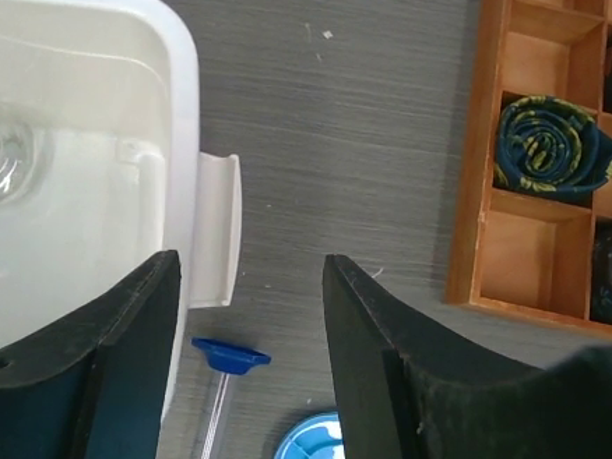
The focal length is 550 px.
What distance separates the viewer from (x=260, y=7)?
468mm

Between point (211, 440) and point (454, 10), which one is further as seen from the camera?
point (454, 10)

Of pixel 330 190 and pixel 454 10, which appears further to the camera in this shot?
pixel 454 10

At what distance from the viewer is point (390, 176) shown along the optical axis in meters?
0.464

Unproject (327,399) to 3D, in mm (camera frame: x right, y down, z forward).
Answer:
(16, 129, 426)

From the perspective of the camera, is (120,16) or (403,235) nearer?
(120,16)

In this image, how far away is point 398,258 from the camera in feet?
1.491

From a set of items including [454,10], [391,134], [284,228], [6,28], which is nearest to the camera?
[6,28]

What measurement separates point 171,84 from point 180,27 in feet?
0.104

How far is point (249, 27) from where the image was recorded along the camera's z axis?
463 mm

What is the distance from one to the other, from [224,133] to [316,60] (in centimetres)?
10.4

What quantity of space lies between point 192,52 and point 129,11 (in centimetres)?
3.9

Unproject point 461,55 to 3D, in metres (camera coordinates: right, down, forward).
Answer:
(0.139, -0.157, 0.495)

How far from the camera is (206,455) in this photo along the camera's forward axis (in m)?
0.403

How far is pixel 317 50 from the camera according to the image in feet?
1.546

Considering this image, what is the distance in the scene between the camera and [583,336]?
471 millimetres

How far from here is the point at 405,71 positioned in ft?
1.583

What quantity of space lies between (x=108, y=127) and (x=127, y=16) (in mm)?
164

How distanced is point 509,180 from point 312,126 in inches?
6.26

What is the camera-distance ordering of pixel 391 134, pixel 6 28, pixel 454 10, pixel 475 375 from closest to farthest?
1. pixel 475 375
2. pixel 6 28
3. pixel 391 134
4. pixel 454 10

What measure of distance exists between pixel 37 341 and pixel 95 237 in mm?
349

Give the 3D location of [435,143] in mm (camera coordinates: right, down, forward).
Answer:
(110, -74, 476)

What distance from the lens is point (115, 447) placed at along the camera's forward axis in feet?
0.275
